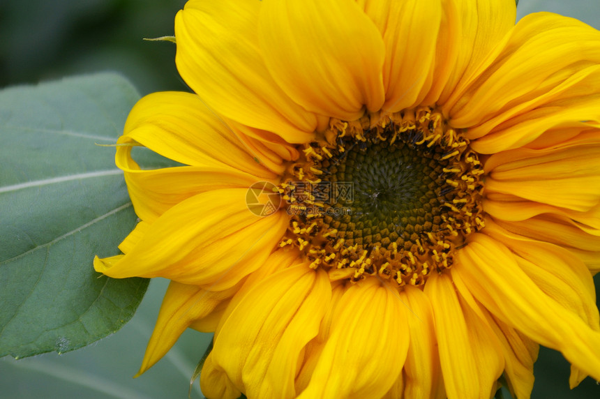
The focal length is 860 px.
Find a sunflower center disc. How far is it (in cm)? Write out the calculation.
Location: (384, 197)
Endpoints: (291, 218), (481, 175)
Apparent span = √((481 - 291)² + (218 - 175)²) = 195 px
True span ≈ 5.8 cm
Distance from the camera = focal length × true span / apparent span = 860 × 5.8 / 195 = 25.6 cm
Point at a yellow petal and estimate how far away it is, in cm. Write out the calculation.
Location: (203, 241)
Endpoints: (97, 269), (287, 220)
Apparent span = √((287 - 97)² + (269 - 220)²) = 196 px
True span ≈ 5.1 cm
Distance from the camera = focal length × true span / apparent span = 860 × 5.1 / 196 = 22.4 cm
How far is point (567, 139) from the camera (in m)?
0.220
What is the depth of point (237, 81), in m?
0.222
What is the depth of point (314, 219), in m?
0.256
